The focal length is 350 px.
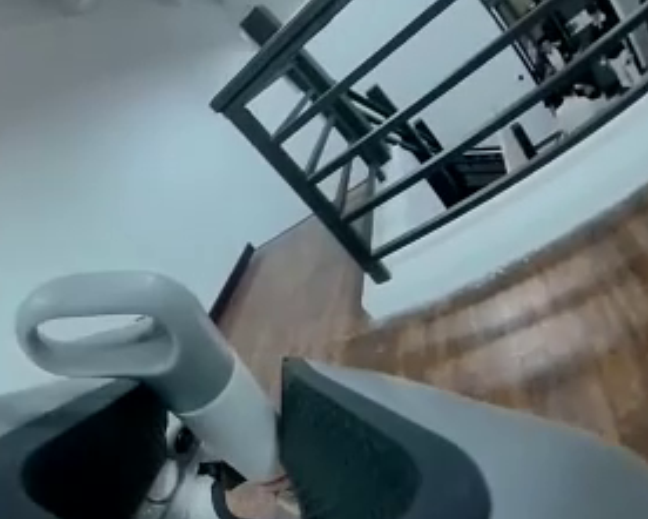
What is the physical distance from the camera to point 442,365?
3.378 ft

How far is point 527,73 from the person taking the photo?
5041 millimetres

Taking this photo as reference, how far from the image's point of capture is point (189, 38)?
10.802 feet

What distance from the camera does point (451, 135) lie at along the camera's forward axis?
5261 mm

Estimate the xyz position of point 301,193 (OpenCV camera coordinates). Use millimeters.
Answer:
(-68, -211, 1137)

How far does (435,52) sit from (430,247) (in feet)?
15.295

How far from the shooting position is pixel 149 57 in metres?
2.597

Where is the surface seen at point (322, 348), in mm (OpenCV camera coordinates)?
(2, 353, 1434)

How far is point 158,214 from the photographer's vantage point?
7.164ft

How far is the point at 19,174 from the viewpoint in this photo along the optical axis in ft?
4.624

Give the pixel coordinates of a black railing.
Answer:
[515, 48]

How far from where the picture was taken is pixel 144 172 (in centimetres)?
218.7

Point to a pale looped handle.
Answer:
[109, 320]

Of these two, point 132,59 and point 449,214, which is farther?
point 132,59

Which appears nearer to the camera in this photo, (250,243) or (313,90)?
(313,90)

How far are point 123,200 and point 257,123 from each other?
4.676 ft

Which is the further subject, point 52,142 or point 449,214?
point 52,142

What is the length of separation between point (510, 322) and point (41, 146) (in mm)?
2345

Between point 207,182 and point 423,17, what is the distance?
2289mm
